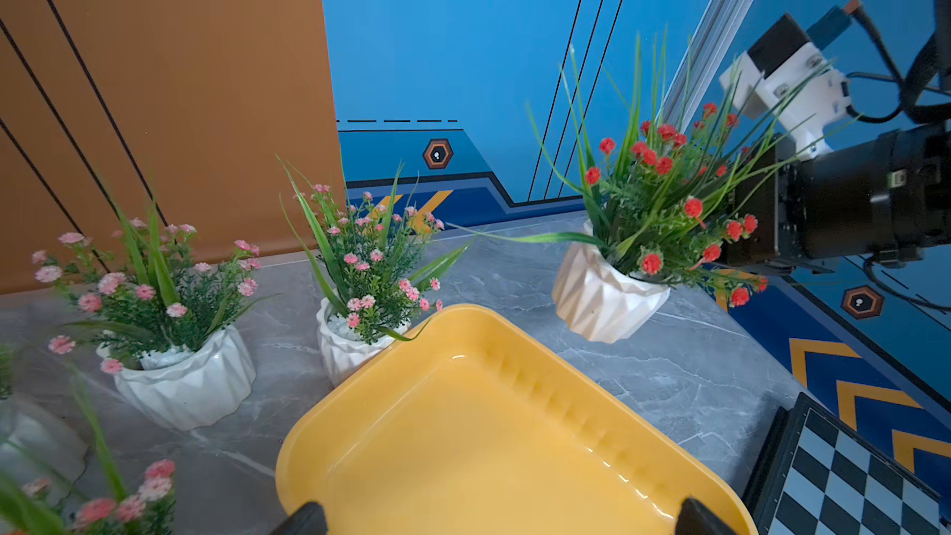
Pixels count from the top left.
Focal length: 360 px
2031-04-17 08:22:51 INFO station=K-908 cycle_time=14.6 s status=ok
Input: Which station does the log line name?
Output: Station K-908
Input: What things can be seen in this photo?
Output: There are several potted artificial-looking plants, a yellow tray, a checkered board, a grey marbled surface and part of a robot arm.
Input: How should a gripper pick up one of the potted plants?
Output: Grip it by the firm pot rather than the thin leaves and flowers, and keep it upright.
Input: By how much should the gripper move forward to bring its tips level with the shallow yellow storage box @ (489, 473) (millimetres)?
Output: 192 millimeters
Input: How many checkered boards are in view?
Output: There is one checkered board in view.
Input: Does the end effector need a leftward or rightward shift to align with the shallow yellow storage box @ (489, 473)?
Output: left
